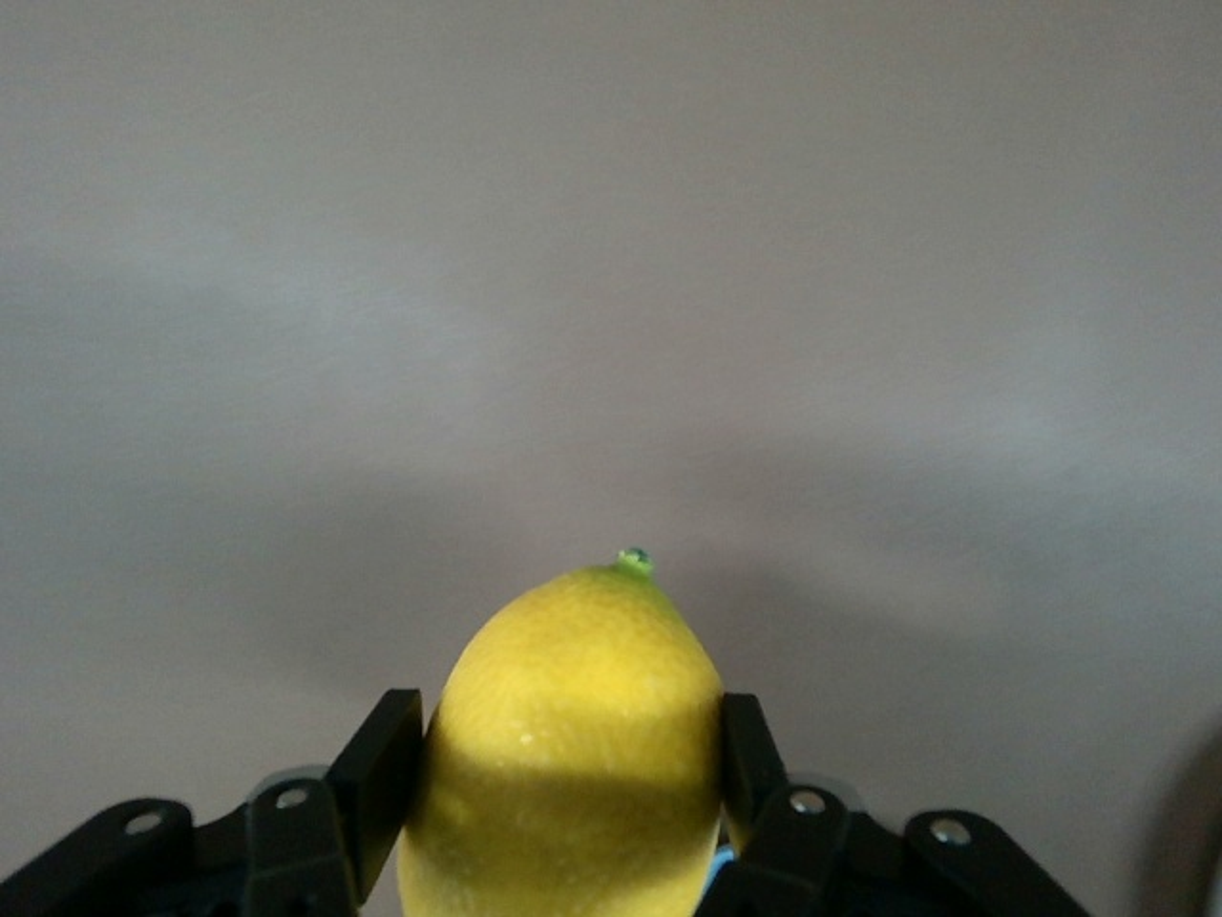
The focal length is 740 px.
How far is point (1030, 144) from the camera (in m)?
0.27
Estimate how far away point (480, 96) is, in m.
0.27
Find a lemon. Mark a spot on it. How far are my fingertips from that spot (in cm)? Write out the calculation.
Where the fingertips would meet: at (570, 746), depth ~ 16.4 cm
Lemon: at (569, 784), depth ~ 12.2 cm
Forward = object depth - fingertip depth = 12.2 - 16.4 = -4.2 cm
Right of the fingertips ~ 0.3 cm
Down from the fingertips ~ -1.0 cm
Straight-line distance = sqrt(forward**2 + right**2 + down**2) = sqrt((-4.2)**2 + 0.3**2 + (-1.0)**2) = 4.3 cm
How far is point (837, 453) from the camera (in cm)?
27.7
